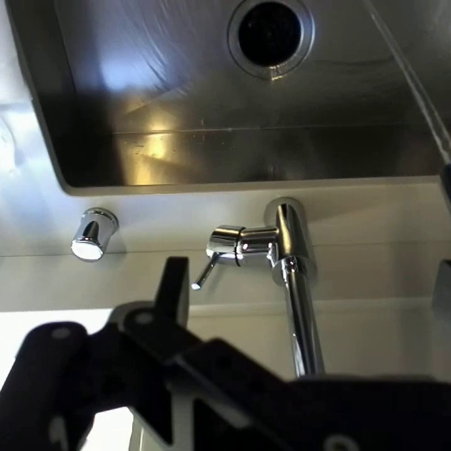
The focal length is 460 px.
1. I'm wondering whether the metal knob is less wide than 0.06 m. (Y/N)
Y
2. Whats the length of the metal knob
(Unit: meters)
0.071 m
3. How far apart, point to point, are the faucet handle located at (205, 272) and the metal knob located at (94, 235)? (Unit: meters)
0.147 m
